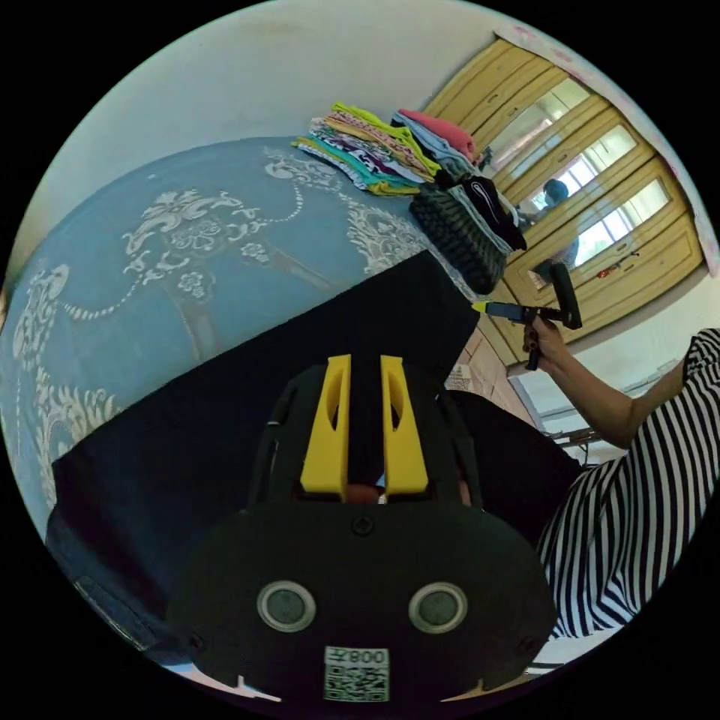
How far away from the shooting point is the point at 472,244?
1.866ft

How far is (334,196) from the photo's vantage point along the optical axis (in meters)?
0.519

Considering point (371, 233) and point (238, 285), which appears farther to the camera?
point (371, 233)

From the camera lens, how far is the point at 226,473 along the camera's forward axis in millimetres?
202

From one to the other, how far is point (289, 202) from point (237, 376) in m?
0.484

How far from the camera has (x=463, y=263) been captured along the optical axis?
0.621 metres

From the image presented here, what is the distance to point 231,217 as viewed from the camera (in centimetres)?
34.5

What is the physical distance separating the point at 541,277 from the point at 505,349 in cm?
80.6

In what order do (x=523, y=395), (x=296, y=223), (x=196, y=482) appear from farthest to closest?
1. (x=523, y=395)
2. (x=296, y=223)
3. (x=196, y=482)

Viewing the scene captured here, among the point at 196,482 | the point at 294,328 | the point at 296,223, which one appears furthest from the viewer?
the point at 296,223

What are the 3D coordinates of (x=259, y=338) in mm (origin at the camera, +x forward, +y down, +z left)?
(272, -40, 149)

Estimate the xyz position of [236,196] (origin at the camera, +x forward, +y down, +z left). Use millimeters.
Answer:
(366, -431, 326)

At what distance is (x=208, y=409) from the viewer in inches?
8.47

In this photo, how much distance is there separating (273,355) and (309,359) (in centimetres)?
5.1

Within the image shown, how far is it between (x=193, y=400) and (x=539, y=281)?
6.686 feet

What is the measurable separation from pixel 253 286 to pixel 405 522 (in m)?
0.396

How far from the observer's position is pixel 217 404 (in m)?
0.223

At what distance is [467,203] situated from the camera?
2.506 ft

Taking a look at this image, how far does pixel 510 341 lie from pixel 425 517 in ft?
7.244

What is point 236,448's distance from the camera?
0.716ft

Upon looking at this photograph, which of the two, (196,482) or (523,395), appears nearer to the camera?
(196,482)

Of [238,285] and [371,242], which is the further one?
[371,242]

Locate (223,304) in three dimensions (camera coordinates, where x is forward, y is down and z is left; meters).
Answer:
(0.293, -0.104, 0.234)
